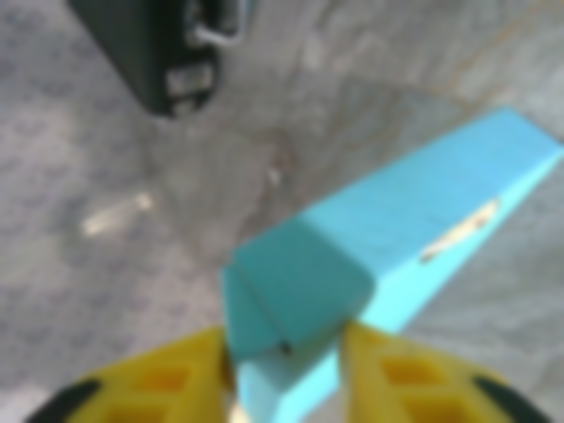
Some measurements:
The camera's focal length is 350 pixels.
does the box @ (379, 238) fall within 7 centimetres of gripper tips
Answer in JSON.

{"answer": true}

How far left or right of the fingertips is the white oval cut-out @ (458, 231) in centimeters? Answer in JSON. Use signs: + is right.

{"right_cm": 5.6}

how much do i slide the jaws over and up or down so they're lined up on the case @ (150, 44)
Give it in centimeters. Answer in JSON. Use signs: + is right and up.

{"right_cm": -9.7, "up_cm": 7.6}

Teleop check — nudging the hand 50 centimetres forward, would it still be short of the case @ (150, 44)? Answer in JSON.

{"answer": false}

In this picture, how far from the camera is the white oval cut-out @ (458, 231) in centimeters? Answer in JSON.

{"answer_cm": 11.1}

